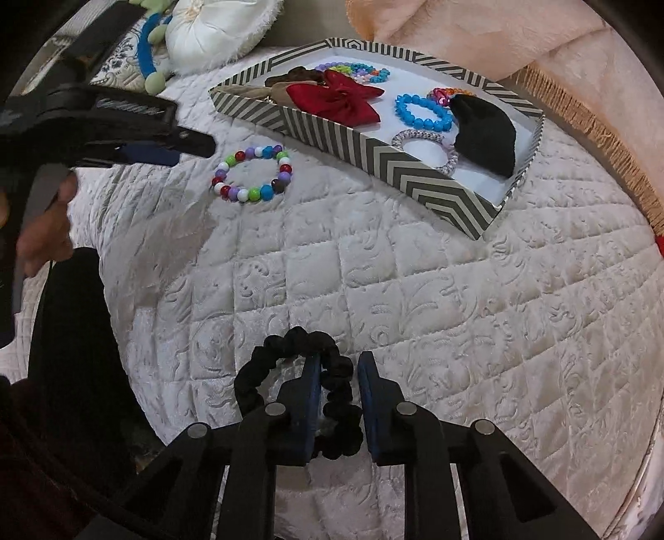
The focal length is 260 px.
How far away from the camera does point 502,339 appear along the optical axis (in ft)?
0.404

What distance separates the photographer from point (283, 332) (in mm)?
134

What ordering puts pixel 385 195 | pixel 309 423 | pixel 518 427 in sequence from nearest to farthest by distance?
pixel 309 423
pixel 518 427
pixel 385 195

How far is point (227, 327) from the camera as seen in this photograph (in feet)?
0.450

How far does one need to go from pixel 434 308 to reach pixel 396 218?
0.207 feet

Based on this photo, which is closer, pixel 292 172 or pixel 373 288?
pixel 373 288

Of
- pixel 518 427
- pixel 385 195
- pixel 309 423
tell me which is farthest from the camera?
pixel 385 195

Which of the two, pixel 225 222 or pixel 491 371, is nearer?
pixel 491 371

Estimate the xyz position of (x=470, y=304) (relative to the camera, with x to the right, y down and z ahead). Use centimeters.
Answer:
(7.8, 0.5, 13.2)

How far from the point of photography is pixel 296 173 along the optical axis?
0.177 metres

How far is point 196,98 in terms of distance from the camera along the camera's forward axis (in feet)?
0.916

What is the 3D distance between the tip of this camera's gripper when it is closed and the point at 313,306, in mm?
34

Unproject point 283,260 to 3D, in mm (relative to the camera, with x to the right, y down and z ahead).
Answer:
(-30, -21, 150)

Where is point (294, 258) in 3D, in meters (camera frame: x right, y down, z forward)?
(-0.023, -0.022, 0.150)

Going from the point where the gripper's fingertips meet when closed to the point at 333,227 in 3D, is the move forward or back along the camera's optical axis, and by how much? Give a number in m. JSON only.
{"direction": "forward", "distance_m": 0.028}

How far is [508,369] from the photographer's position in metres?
0.117

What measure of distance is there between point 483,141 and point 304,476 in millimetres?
252

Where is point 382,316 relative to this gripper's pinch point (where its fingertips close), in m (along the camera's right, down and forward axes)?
(0.024, -0.025, 0.005)

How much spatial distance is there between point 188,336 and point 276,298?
0.202 feet

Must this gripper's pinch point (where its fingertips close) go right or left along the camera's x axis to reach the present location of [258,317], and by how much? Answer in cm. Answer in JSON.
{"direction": "left", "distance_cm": 4.3}

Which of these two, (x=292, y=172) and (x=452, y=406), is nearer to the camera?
(x=452, y=406)

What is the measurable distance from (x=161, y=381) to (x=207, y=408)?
0.041 m

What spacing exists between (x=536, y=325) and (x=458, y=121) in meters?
0.202

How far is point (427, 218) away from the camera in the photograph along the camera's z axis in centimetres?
15.4

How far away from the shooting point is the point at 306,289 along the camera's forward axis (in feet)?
0.467

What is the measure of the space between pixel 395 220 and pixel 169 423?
7.64 inches

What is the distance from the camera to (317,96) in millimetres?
169
